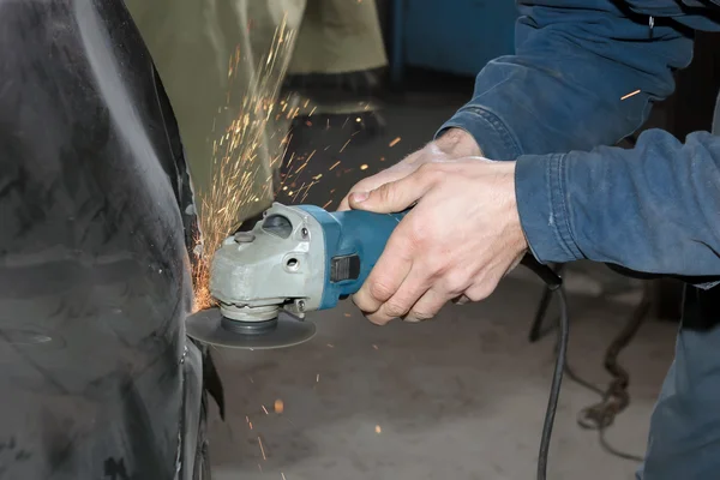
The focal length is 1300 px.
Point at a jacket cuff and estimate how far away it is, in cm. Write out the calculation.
Location: (545, 208)
Opposite edges: (534, 155), (557, 262)
Span in the image = sqrt((557 - 534)^2 + (262 - 155)^2) = 109 px
Actual span ≈ 10.0 cm
Distance from the camera = focal length * actual span / span in the image = 1300 * 10.0 / 109 = 119.3 cm
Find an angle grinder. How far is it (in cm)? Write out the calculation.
Location: (294, 275)
Opposite edges: (186, 322), (528, 257)
Span in the image = sqrt((528 - 186)^2 + (322 - 257)^2) = 348 px
Actual span ≈ 33.0 cm
Distance from the camera = focal length * actual span / span in the image = 1300 * 33.0 / 348 = 123.3 cm
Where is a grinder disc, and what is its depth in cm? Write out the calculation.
Location: (247, 331)
Opposite edges: (185, 328), (313, 335)
Span in the image = sqrt((313 - 185)^2 + (335 - 328)^2) = 128 px
Actual span ≈ 12.3 cm
Distance from the camera = focal length * actual span / span in the image = 1300 * 12.3 / 128 = 124.9 cm
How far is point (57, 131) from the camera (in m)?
1.091
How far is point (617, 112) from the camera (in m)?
1.468
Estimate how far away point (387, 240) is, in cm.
127.6
